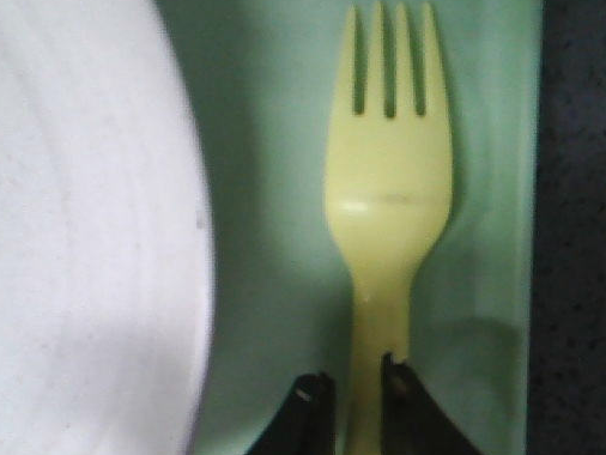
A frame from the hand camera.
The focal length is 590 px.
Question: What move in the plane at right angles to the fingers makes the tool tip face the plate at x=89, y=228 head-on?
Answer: left by 5.8 cm, then up by 3.2 cm

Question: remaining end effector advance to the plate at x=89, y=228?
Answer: ~2.3 cm

